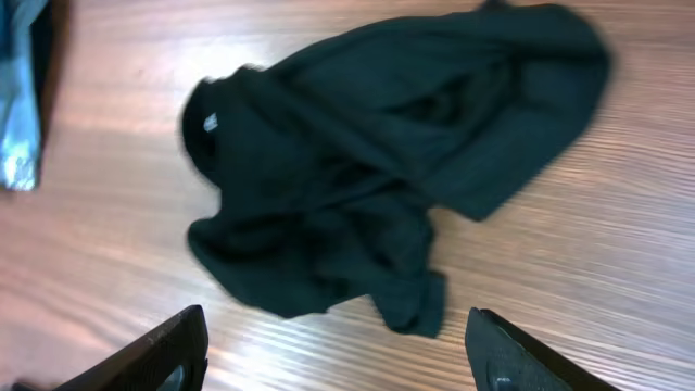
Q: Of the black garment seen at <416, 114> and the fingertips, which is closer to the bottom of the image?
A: The fingertips.
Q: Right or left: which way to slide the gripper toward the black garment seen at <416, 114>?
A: Right.
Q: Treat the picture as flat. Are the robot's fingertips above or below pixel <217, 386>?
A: Above.
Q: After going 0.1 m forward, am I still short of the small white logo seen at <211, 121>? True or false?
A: True.
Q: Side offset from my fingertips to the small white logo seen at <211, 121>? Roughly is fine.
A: 0.12 m left.
